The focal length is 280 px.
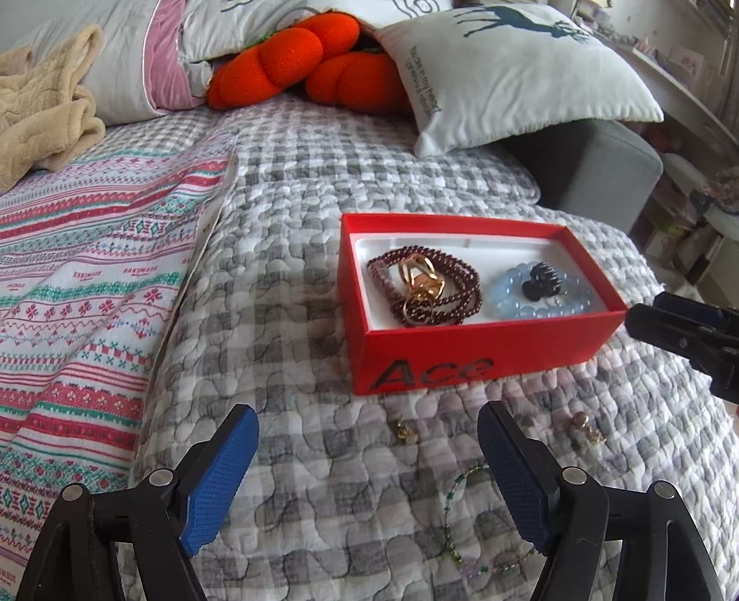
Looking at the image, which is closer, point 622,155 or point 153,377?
point 153,377

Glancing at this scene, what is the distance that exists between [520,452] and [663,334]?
0.383 feet

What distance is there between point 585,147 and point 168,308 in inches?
20.57

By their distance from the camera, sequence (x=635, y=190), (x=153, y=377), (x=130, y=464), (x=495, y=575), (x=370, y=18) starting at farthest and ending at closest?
(x=370, y=18) → (x=635, y=190) → (x=153, y=377) → (x=130, y=464) → (x=495, y=575)

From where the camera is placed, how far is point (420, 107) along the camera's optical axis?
0.429 metres

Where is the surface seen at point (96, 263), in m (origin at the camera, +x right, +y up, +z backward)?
(-0.299, 0.052, -0.282)

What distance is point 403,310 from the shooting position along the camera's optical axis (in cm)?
17.7

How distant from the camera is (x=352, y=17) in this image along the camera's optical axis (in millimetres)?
521

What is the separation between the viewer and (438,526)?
0.140 m

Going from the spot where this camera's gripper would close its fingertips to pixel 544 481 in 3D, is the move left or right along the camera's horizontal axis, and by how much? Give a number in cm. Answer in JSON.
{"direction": "right", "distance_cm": 4.0}

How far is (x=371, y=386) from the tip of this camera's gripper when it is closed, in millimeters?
52

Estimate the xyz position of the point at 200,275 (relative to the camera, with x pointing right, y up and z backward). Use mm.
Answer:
(-137, 28, -250)

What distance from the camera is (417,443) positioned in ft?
0.563

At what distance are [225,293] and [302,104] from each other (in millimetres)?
553

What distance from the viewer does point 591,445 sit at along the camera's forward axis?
176mm

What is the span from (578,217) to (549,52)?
0.825ft

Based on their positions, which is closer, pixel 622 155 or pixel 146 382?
pixel 146 382

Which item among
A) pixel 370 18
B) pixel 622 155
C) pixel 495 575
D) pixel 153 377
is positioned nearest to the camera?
pixel 495 575

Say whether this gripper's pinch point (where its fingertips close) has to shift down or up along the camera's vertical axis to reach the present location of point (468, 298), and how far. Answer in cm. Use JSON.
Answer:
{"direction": "up", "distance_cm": 4.2}

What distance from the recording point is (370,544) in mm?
131

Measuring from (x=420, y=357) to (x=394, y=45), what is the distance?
1.846ft

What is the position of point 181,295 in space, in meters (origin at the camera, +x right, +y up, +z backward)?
(-0.157, 0.013, -0.253)

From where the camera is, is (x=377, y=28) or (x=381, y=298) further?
(x=377, y=28)

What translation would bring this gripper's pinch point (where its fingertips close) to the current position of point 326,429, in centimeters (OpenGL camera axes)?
(-2.3, -2.7, -4.0)

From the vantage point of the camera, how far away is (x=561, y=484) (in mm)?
63

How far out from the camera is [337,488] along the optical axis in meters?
0.149

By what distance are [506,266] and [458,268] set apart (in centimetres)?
4.0
